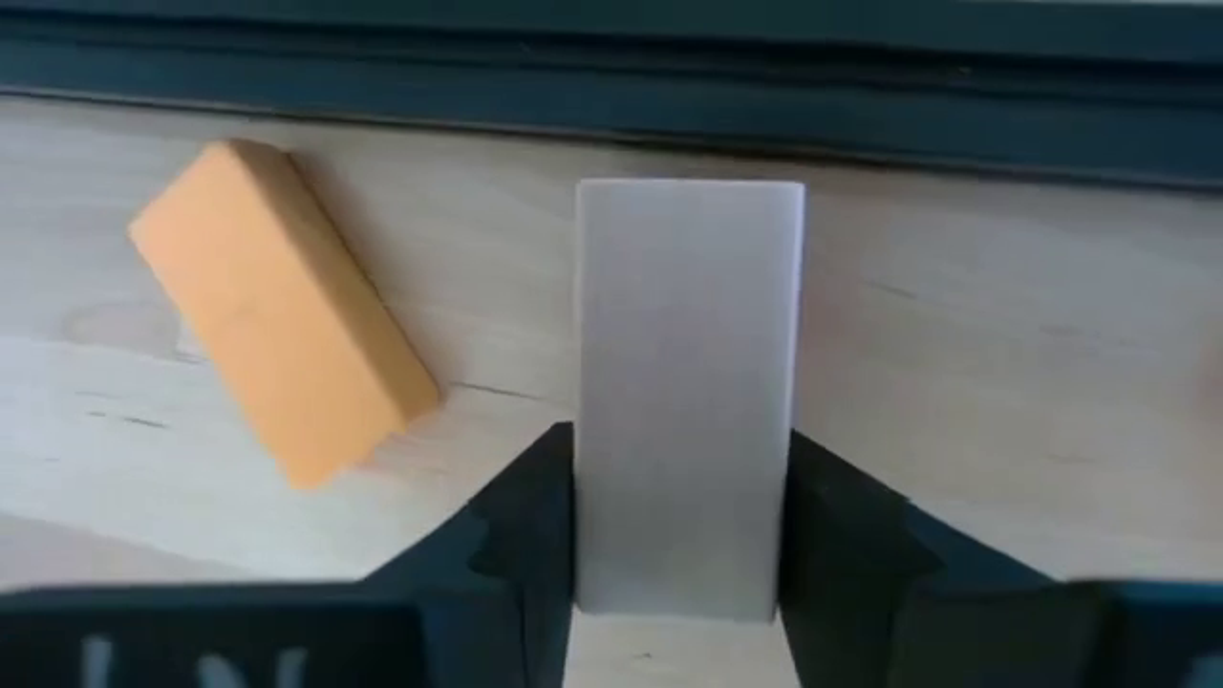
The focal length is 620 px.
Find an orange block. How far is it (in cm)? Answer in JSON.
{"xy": [236, 237], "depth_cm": 10.6}
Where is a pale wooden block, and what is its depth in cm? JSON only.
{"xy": [690, 245], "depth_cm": 7.6}
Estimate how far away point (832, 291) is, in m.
0.099
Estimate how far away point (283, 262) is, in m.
0.107
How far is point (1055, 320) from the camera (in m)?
0.092
